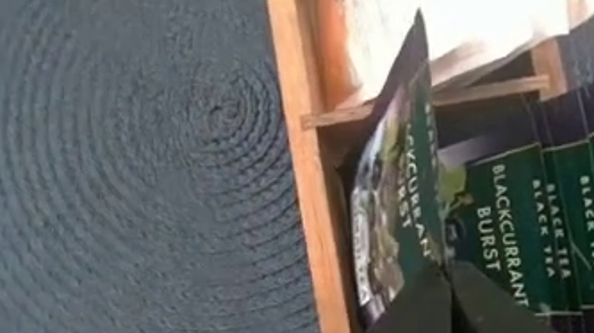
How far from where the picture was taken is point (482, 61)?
0.14m

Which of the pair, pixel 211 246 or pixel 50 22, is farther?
pixel 50 22

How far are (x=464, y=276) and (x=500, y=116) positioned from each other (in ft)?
0.19

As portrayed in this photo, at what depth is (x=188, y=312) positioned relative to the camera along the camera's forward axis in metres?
0.21

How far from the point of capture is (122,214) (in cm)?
22.3

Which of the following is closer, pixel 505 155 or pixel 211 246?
pixel 505 155

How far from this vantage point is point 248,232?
21.3cm

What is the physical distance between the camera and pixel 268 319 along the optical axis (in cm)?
20.6

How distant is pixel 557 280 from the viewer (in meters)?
0.13

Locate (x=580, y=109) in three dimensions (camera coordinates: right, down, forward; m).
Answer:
(0.069, -0.014, 0.133)

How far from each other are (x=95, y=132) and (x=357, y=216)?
123mm

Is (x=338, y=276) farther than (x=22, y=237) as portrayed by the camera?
No

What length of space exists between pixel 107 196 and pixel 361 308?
0.12m

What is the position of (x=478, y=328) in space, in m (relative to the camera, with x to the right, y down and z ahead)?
(0.025, 0.022, 0.076)

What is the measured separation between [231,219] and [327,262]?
0.214 feet

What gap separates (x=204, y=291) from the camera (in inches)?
8.37

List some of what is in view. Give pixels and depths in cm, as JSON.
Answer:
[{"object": "tray", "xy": [300, 118], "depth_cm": 16.6}, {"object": "dark sachet", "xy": [396, 189], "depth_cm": 11.9}]

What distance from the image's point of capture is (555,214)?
0.13m
